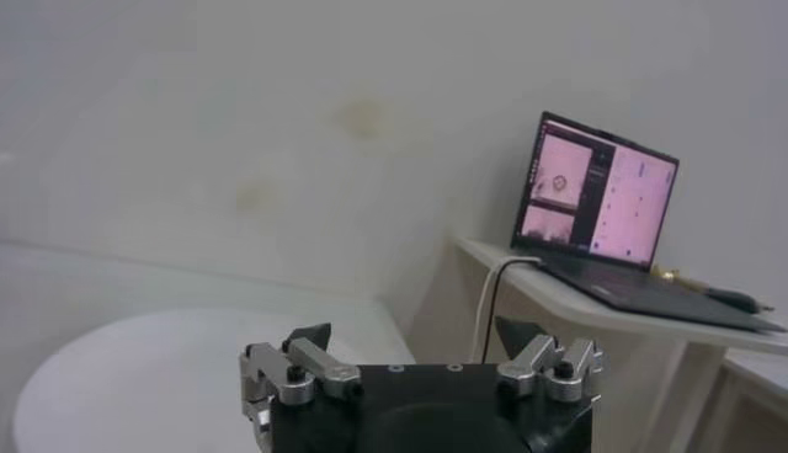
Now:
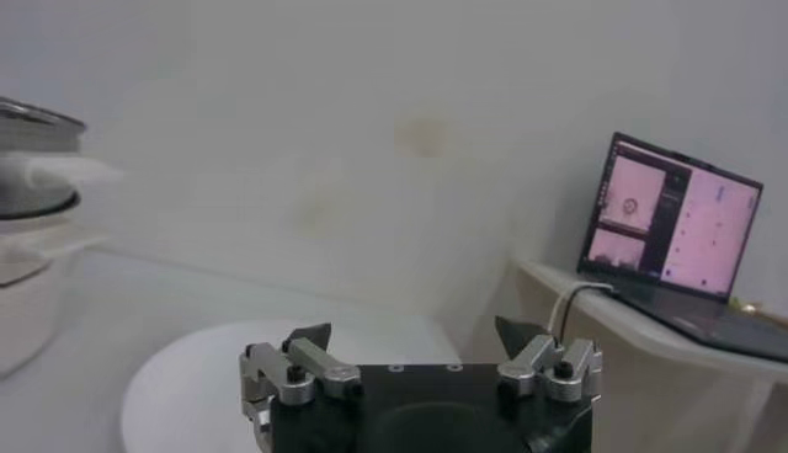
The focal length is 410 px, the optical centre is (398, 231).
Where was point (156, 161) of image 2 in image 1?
[71, 147]
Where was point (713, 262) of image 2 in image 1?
[636, 234]
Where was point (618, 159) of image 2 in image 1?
[547, 137]
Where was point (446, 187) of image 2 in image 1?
[383, 169]
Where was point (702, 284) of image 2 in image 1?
[627, 255]
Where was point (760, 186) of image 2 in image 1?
[676, 161]
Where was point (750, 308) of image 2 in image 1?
[669, 275]
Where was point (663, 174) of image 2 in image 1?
[589, 151]
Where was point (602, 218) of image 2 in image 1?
[533, 195]
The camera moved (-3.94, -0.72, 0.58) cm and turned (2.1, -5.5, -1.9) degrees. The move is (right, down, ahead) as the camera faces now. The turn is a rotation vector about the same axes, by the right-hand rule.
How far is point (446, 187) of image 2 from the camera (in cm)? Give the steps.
Match in image 1: (383, 169)
Lens distortion: small
Without the rotation = (383, 169) rotated by (-2.1, 5.5, 1.9) degrees = (424, 184)
Disparity in x = 424 − 446 = -22 px
Pixels from centre = 424 − 398 = 26 px
Depth = (focal length × move right − pixels from centre × move ahead) / disparity = (410 × (-3.94) − 26 × 0.58) / (-22) = (-1615.4 − 15.08) / (-22) = -1630.48 / (-22) = 74.1 cm
